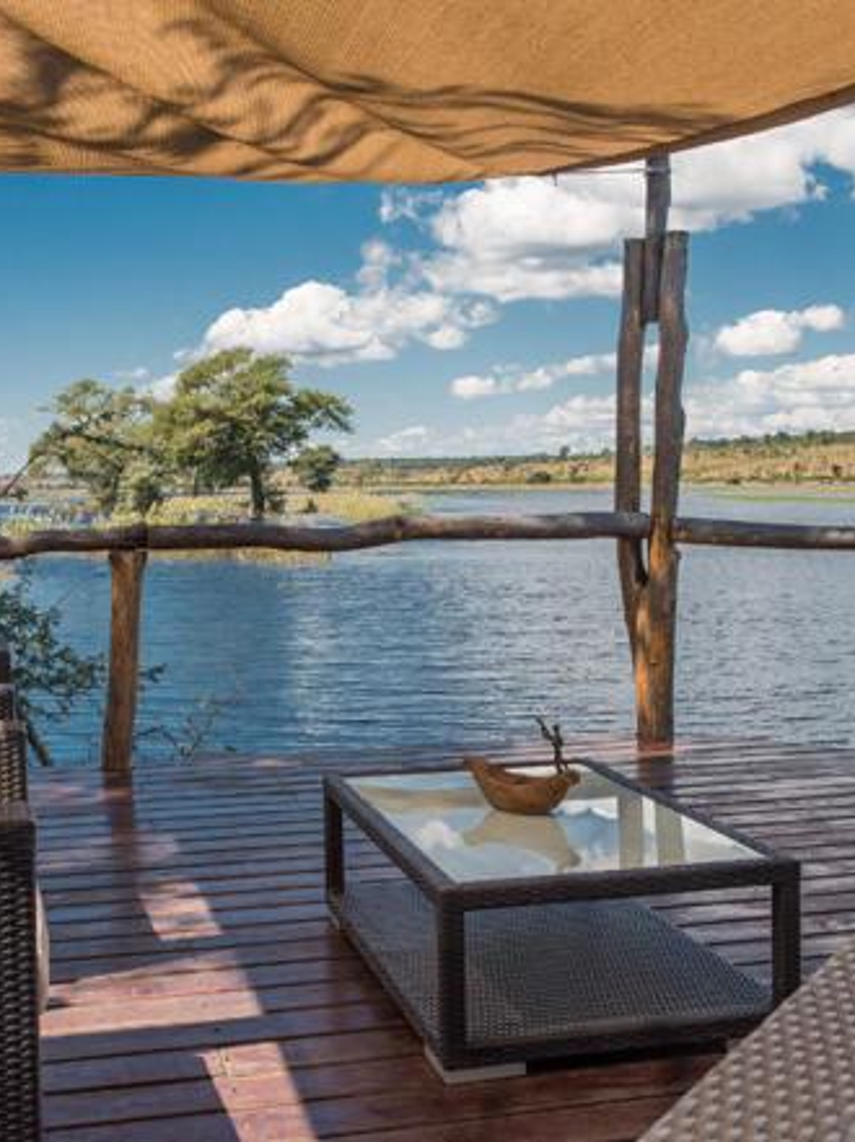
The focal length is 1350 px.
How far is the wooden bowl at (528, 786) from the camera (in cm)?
292.4
